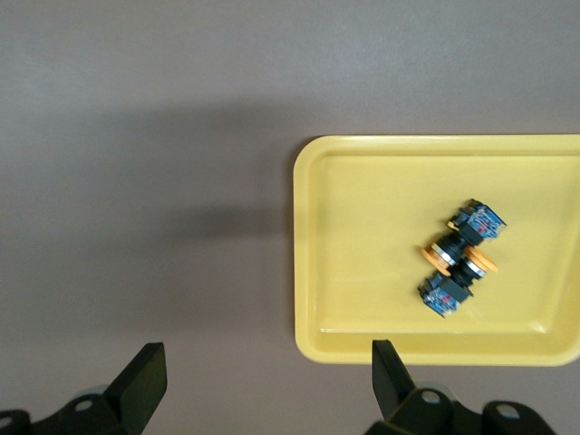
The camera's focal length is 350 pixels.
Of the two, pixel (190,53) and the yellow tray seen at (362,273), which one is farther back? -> The yellow tray seen at (362,273)
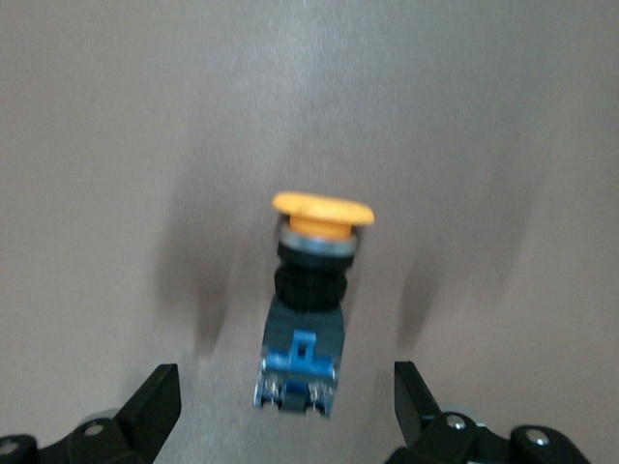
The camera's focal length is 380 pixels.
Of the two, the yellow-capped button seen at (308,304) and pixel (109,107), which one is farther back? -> Pixel (109,107)
